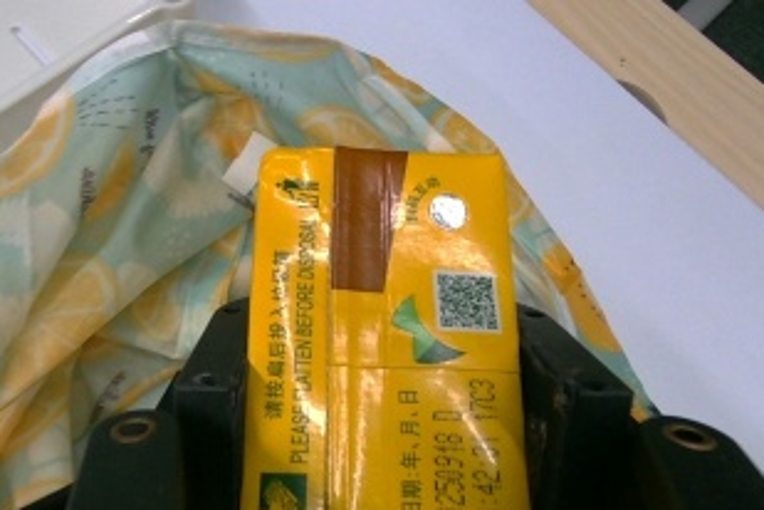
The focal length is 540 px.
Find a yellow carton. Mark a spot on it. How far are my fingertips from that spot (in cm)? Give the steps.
Where the fingertips would meet: pixel (365, 328), depth ≈ 11.2 cm
Yellow carton: pixel (386, 481), depth ≈ 7.6 cm
Forward = object depth − fingertip depth = 7.6 − 11.2 = -3.6 cm
Right of the fingertips ≈ 0.0 cm
Down from the fingertips ≈ 2.0 cm
Distance = √(forward² + right² + down²) = √((-3.6)² + 0.0² + 2.0²) = 4.1 cm
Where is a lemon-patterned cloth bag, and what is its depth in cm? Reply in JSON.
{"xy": [23, 330], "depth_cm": 15.4}
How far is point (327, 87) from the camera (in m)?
0.182
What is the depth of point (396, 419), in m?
0.079
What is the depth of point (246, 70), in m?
0.171
